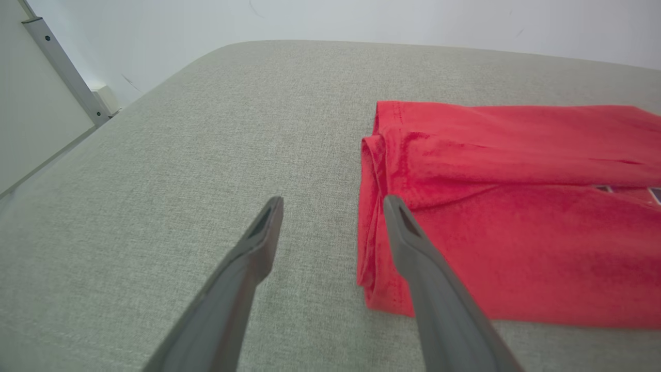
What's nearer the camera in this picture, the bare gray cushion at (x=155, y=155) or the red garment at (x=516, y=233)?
the red garment
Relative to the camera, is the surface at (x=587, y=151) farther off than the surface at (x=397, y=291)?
yes
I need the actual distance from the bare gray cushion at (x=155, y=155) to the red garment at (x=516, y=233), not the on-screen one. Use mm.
276 millimetres
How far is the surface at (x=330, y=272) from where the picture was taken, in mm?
146 millimetres
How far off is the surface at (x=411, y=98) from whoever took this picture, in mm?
244 millimetres
